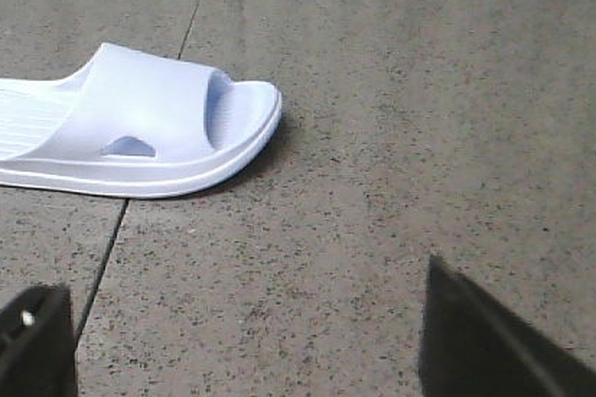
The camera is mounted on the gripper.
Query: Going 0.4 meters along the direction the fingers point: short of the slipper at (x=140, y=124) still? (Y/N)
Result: N.
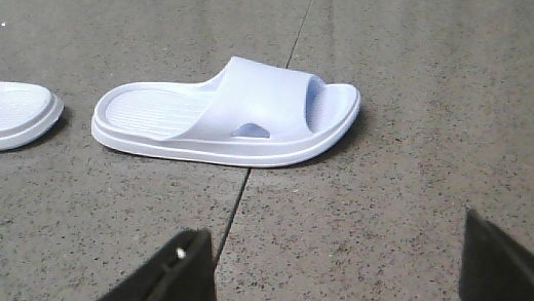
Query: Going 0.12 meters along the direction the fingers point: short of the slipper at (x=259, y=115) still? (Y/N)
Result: Y.
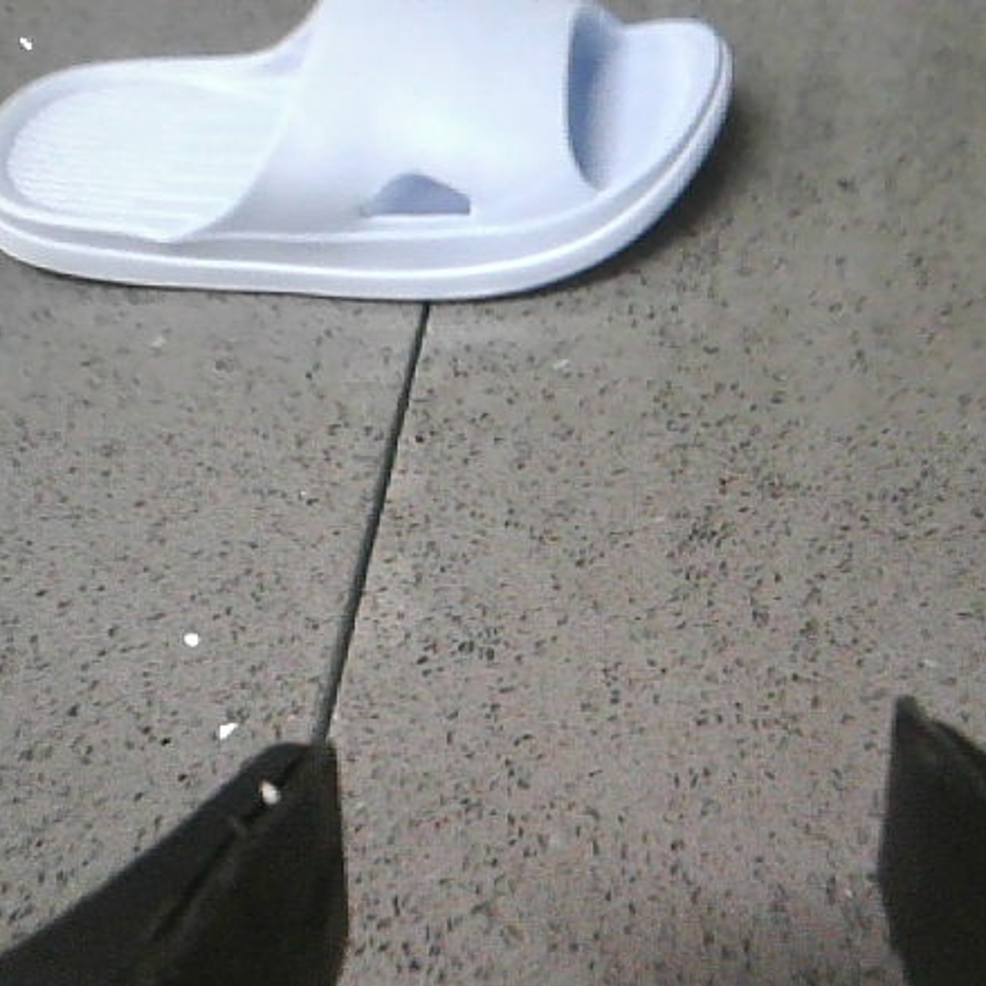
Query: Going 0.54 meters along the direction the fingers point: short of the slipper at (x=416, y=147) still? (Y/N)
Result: N.
